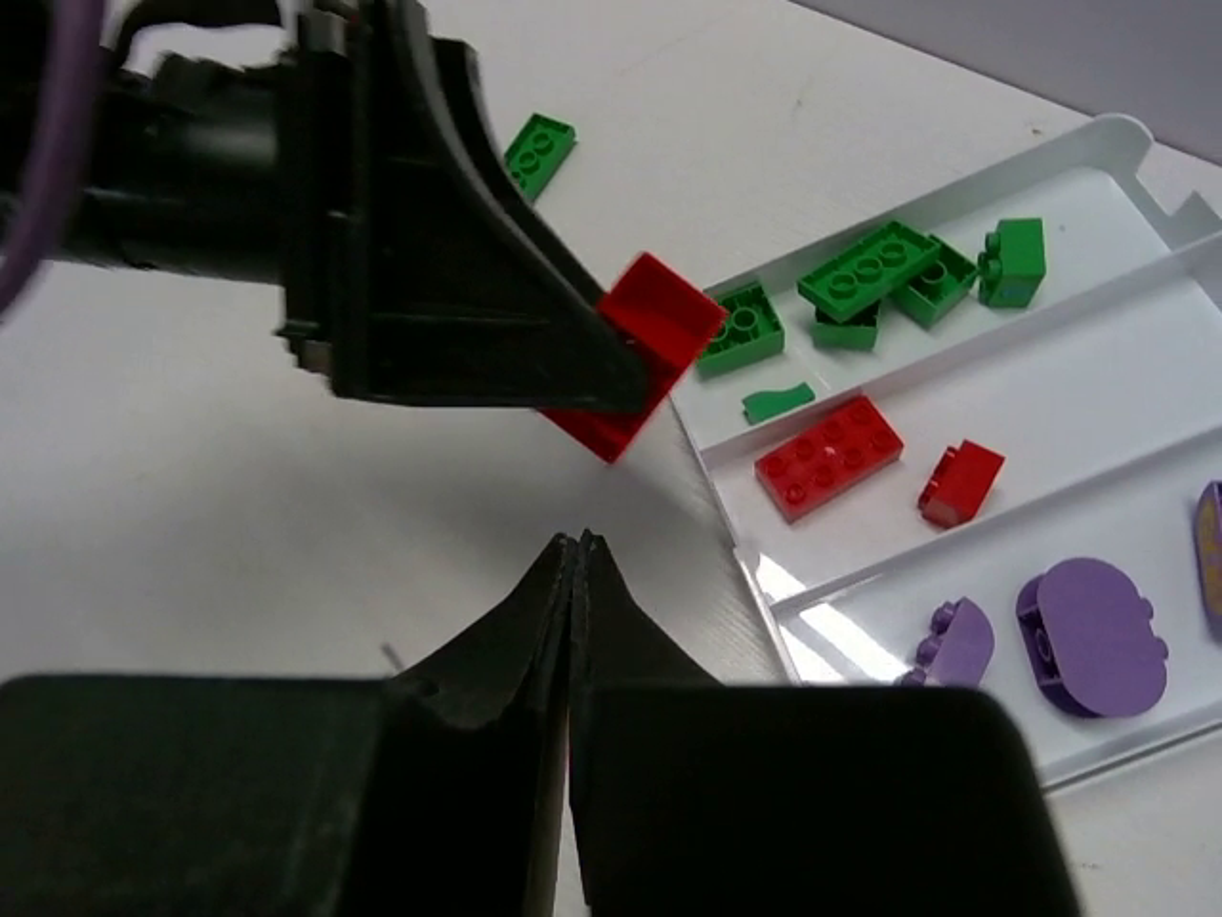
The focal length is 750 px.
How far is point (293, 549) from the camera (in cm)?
42.9
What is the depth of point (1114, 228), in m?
0.38
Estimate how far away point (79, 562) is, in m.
0.46
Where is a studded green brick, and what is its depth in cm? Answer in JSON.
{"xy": [1012, 262], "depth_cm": 35.8}
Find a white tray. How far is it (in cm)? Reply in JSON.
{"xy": [1093, 386], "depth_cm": 36.0}
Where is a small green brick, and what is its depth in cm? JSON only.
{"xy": [749, 339], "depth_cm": 38.8}
